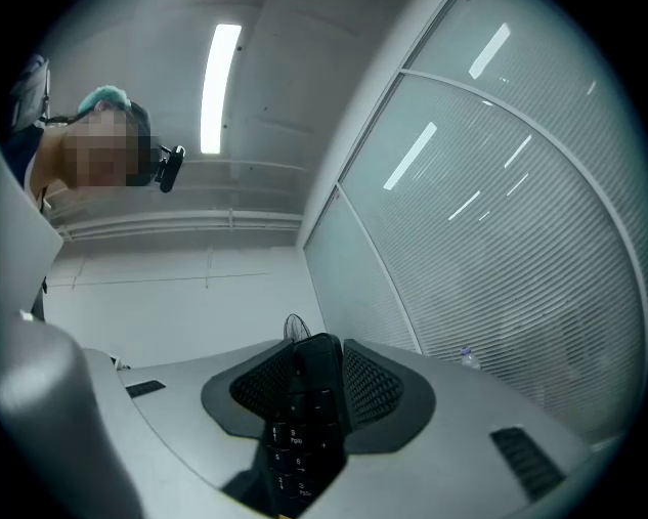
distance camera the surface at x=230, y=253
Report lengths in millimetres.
1804
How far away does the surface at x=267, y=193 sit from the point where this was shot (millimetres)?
2116
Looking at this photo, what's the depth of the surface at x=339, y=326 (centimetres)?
142.0
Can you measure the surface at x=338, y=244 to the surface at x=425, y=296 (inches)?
34.3
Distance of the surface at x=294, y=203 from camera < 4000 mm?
Yes
